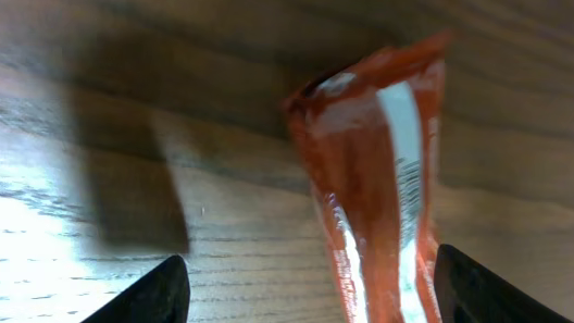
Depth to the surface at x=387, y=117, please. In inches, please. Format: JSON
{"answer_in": 3.7}
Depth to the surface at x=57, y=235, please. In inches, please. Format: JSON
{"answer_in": 3.7}
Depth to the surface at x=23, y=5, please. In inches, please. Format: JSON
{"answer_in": 3.0}
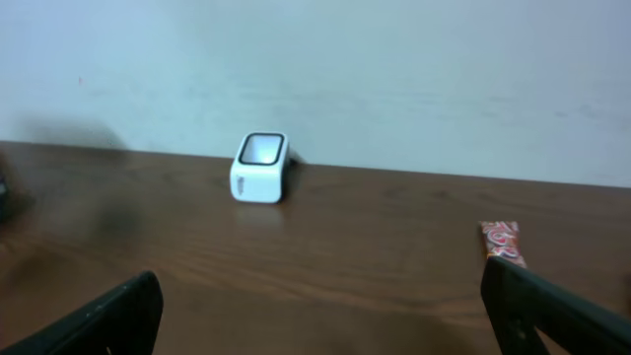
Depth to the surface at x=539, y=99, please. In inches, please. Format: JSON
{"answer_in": 20.9}
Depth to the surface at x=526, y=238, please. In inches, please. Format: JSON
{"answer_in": 18.0}
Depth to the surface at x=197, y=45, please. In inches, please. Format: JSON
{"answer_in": 23.9}
